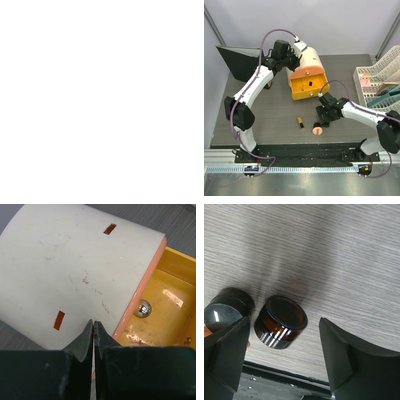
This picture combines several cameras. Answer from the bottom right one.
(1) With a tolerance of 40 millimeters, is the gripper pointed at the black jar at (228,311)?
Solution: no
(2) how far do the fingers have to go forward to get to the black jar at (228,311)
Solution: approx. 0.6 centimeters
